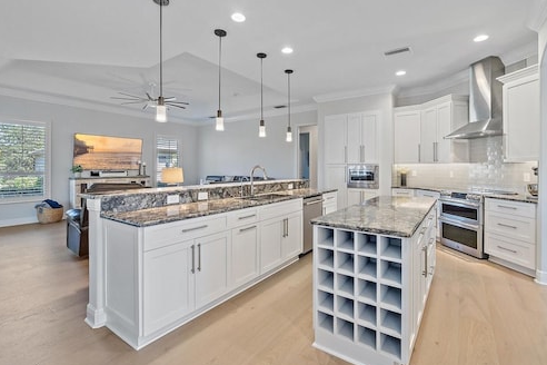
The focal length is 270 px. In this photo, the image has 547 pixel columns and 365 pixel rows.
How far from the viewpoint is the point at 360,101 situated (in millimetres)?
5350

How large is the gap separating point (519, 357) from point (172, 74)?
5.78 m

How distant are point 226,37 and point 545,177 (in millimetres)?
3799

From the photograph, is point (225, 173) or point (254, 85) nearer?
point (254, 85)

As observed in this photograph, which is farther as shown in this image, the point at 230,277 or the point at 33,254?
the point at 33,254

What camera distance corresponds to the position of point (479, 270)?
10.0 ft

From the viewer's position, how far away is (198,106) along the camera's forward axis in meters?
7.58

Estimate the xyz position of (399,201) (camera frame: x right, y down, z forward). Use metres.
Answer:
(1.28, 0.19, 2.64)

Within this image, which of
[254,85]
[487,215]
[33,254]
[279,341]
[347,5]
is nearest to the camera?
[279,341]

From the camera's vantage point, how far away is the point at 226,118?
865 cm

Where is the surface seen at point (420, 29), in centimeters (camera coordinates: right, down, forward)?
(167, -173, 288)

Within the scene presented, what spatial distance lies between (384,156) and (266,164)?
3686 millimetres

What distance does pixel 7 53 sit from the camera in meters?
4.06

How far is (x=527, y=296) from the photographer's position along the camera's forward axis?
2436 mm

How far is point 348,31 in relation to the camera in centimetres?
300

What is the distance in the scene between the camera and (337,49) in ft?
11.5

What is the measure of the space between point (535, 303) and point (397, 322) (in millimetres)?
1767

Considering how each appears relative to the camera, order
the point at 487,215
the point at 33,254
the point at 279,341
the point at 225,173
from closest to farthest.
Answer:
the point at 279,341, the point at 487,215, the point at 33,254, the point at 225,173

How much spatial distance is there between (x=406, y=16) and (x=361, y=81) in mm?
2215

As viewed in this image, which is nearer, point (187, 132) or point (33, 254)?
point (33, 254)

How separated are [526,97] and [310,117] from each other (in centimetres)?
452

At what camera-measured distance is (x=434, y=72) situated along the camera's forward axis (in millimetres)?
4241

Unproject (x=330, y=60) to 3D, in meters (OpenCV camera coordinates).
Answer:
(0.86, -1.79, 3.89)
